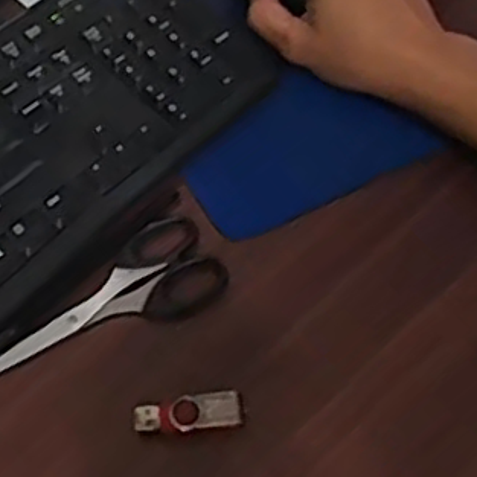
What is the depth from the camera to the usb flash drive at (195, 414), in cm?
44.2
